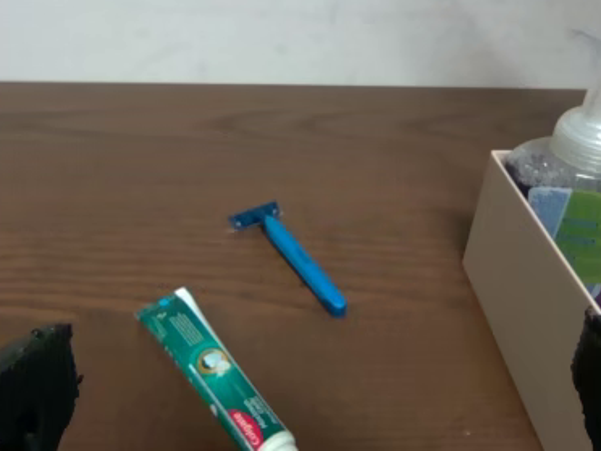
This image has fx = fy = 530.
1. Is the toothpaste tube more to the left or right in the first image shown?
left
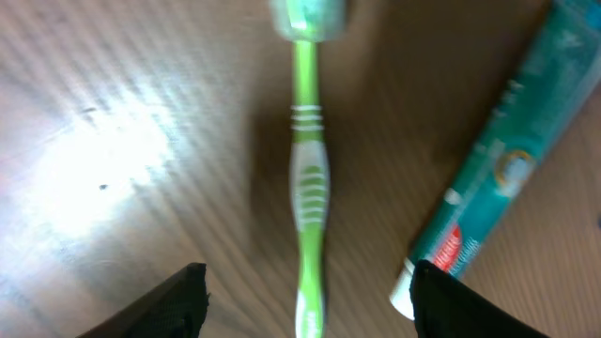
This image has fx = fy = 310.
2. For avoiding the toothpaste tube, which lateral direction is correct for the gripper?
left
